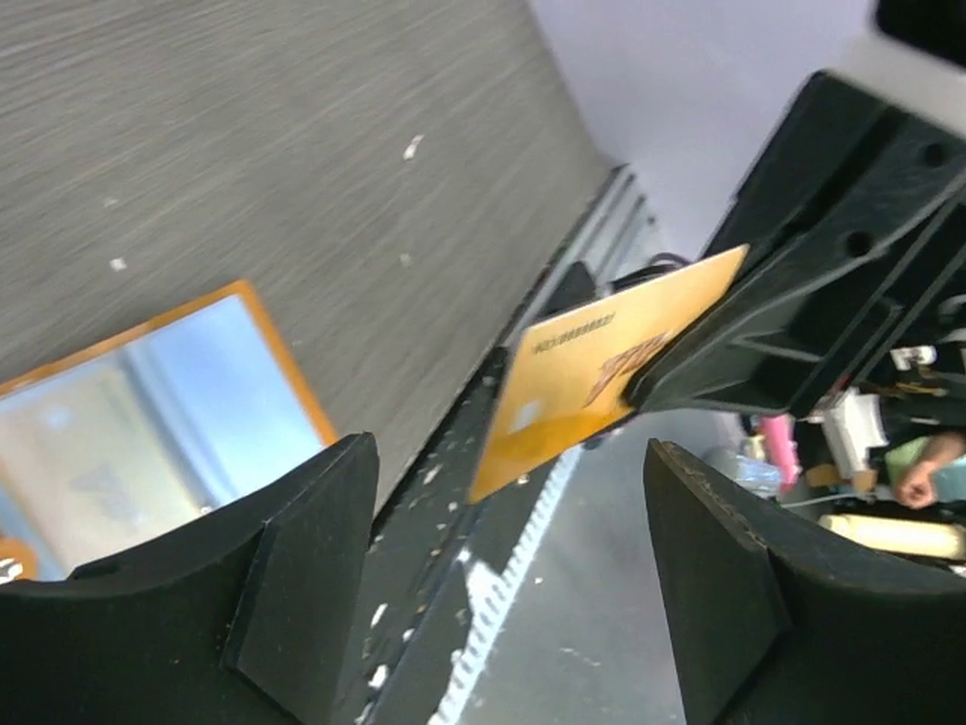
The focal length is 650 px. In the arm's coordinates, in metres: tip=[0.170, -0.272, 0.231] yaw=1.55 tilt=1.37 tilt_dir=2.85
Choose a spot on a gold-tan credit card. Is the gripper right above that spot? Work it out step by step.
Gold-tan credit card: at (604, 363)
Spot straight below the gripper: (505, 444)
Gap right in the image: about 0.018 m
Gap up in the image: about 0.021 m
Image right, in the arm's axes = (cos(yaw), sin(yaw)) = (cos(1.55), sin(1.55)) = (0.021, 1.000)
Image up, in the arm's axes = (-sin(yaw), cos(yaw)) = (-1.000, 0.021)
Move = gap right * image right + gap up * image up = 0.018 * (0.021, 1.000) + 0.021 * (-1.000, 0.021) = (-0.021, 0.018) m
Goal = tip + move = (0.170, -0.272) + (-0.021, 0.018) = (0.149, -0.254) m
Length of the move = sqrt((-0.021)^2 + 0.018^2) = 0.028 m
Lined up (within 0.02 m)? 0.028 >= 0.02, so no
